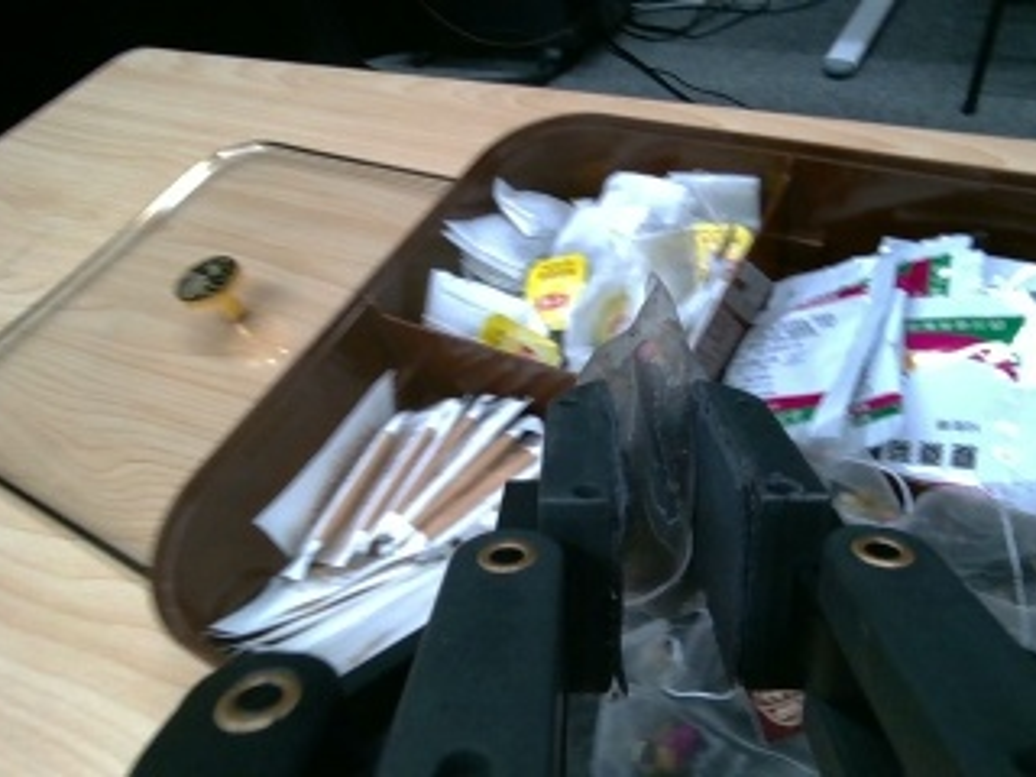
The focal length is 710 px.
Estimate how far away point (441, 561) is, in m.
0.20
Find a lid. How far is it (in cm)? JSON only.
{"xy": [89, 409], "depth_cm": 34.6}
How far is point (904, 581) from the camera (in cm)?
6.5
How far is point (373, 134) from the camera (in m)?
0.45
